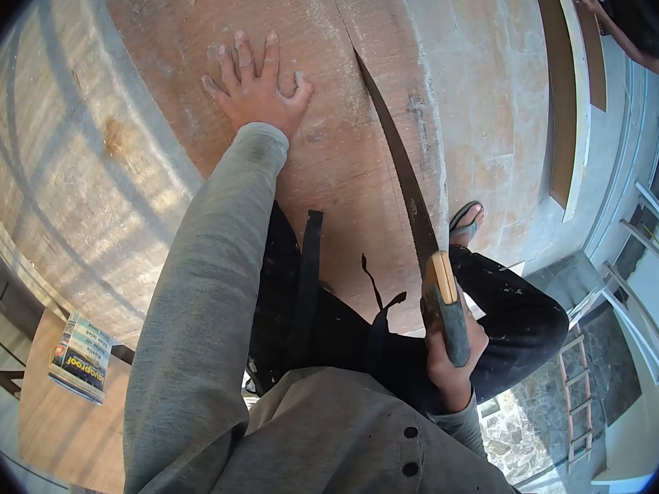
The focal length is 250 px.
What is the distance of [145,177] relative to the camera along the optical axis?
0.370 metres

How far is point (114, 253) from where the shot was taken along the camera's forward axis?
0.481 metres

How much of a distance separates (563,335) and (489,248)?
57.5 cm

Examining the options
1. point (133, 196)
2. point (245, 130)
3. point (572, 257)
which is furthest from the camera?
point (572, 257)

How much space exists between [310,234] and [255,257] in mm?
156

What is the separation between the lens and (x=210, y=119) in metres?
0.316

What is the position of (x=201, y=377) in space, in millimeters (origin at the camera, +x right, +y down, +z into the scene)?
(-78, 79, 125)

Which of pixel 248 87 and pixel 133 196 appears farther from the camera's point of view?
pixel 133 196

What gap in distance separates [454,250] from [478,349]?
45.2 cm

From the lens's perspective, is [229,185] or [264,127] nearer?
[229,185]

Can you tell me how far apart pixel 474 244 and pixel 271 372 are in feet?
2.497

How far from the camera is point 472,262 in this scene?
0.576 meters

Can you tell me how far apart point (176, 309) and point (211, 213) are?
9.7cm

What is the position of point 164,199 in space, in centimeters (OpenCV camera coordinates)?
(-32.2, -9.4, 41.3)

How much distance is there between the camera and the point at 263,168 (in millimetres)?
274

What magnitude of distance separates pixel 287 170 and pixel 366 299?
42.1 centimetres

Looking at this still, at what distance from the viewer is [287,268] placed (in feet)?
1.081

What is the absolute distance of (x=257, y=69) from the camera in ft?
0.889

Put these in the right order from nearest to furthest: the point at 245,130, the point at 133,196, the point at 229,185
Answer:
the point at 229,185 → the point at 245,130 → the point at 133,196

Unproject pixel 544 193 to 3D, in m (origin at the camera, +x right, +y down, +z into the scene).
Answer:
(0.958, -0.247, 0.812)

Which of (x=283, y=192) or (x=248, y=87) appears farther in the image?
(x=283, y=192)

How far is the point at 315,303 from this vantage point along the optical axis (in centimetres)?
31.9

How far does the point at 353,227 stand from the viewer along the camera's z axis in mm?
494
